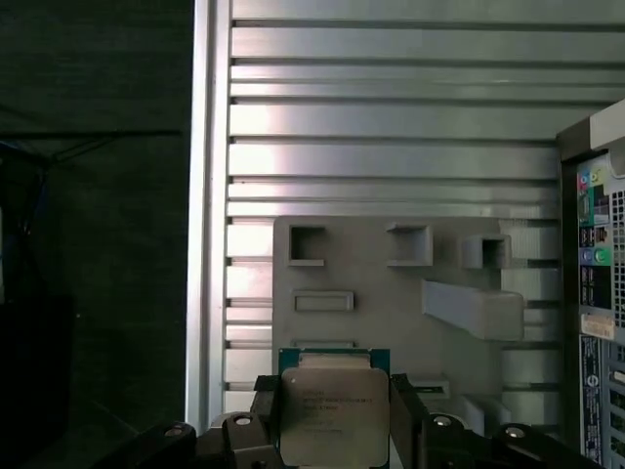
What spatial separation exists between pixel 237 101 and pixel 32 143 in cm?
110.6

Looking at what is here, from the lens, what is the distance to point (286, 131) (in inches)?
15.08

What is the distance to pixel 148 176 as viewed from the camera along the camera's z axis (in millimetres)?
1238

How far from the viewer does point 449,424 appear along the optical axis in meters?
0.11

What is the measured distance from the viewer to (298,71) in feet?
1.27

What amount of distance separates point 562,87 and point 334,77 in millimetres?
229

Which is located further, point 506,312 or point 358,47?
point 358,47

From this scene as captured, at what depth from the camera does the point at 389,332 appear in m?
0.37

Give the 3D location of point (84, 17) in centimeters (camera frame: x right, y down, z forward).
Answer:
(-74.7, -73.2, 126.6)

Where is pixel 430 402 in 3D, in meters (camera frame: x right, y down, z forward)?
(0.112, 0.153, 0.361)

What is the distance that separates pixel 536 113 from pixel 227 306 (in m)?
0.36

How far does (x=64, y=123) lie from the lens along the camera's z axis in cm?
125.0

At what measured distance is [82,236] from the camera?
1.23 metres

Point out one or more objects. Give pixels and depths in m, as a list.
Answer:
- cpu [331,417]: 0.151 m
- grey fixture [391,293]: 0.368 m

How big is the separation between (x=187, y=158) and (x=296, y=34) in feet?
3.07

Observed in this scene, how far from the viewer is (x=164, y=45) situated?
49.54 inches

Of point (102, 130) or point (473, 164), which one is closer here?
point (473, 164)

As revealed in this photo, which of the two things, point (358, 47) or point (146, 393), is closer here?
point (358, 47)
